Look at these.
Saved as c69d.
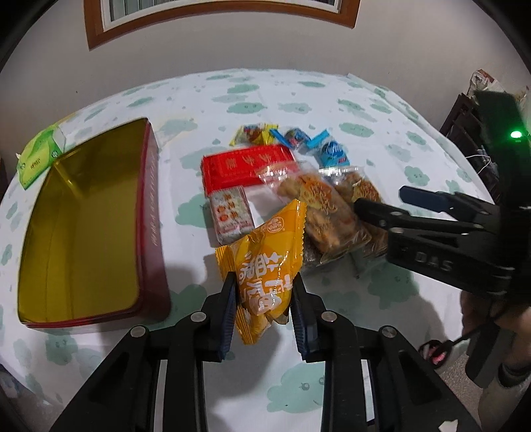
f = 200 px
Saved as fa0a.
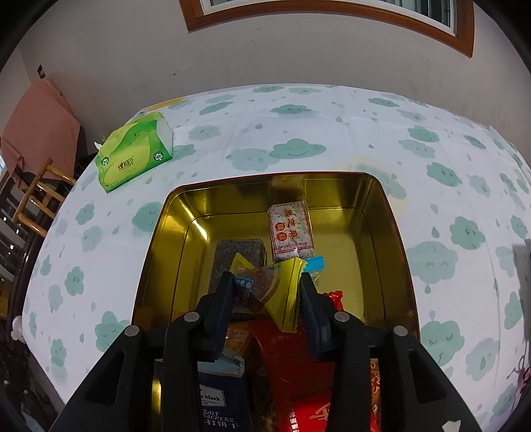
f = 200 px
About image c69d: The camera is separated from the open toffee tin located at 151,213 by 15.9 centimeters.
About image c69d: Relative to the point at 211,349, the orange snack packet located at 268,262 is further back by 3.6 centimeters.
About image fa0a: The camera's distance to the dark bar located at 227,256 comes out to 14.7 centimeters.
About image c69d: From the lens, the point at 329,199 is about 15.4 centimeters away.
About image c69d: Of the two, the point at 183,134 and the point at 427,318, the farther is the point at 183,134.
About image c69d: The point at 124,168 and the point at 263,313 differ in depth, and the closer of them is the point at 263,313.
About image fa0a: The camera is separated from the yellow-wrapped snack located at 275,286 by 10.6 centimeters.
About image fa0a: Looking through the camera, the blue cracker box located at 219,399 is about 7.5 centimeters away.
